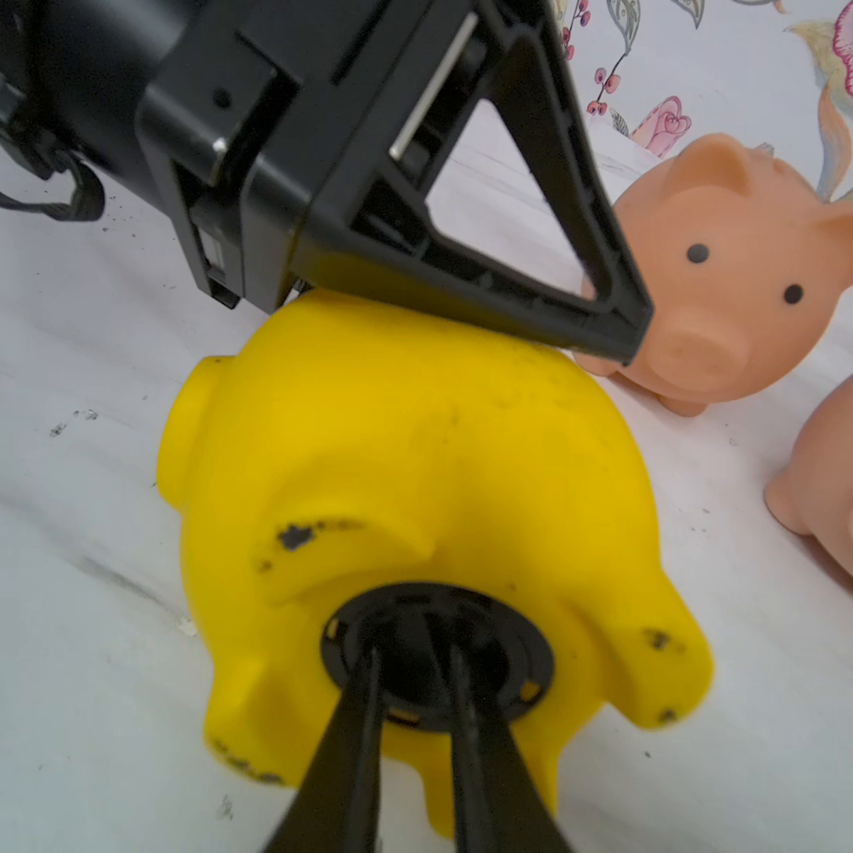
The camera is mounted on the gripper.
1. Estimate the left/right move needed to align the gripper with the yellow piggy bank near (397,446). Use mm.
left by 3 mm
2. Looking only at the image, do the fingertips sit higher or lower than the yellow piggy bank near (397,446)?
lower
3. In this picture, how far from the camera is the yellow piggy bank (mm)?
78 mm
